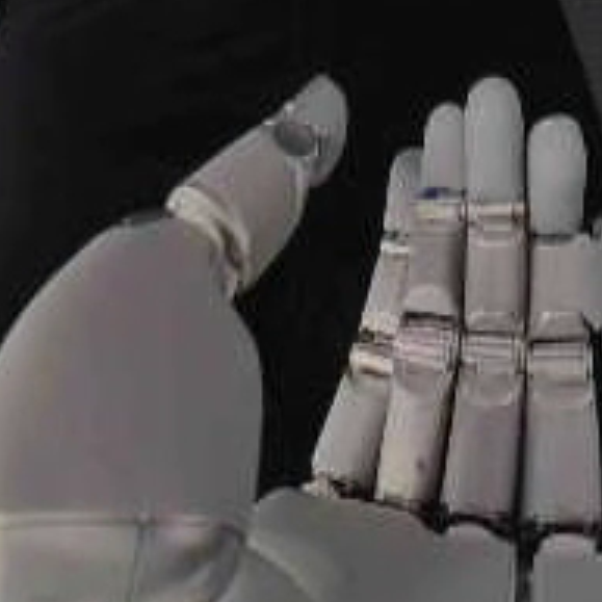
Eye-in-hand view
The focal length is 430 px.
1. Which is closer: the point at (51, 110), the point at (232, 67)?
The point at (232, 67).
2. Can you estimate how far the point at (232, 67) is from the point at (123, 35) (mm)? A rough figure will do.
394 mm.
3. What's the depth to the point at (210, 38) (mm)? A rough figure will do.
869 mm.
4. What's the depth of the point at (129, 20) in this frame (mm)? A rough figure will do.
989 mm.
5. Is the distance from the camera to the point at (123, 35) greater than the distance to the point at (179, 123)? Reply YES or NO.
YES.
